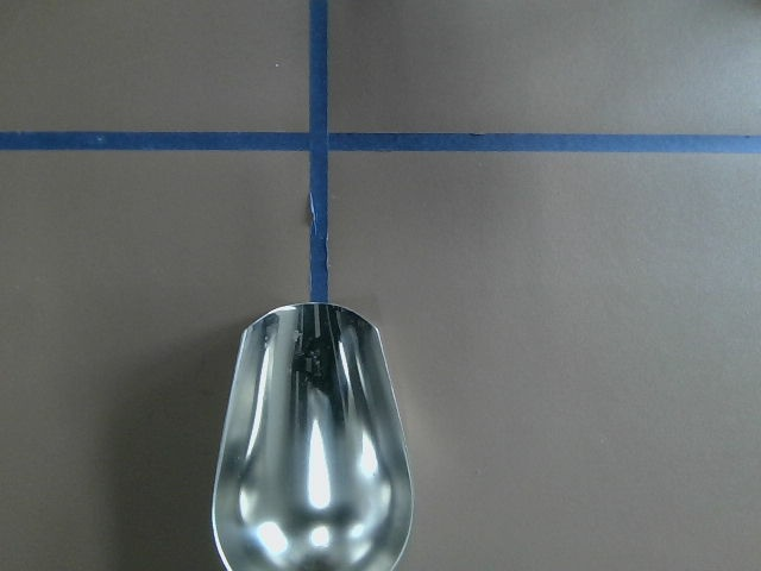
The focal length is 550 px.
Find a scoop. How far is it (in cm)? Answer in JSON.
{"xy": [313, 487], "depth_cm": 27.7}
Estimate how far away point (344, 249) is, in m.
0.305
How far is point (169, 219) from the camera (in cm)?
30.0
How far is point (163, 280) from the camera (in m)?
0.301
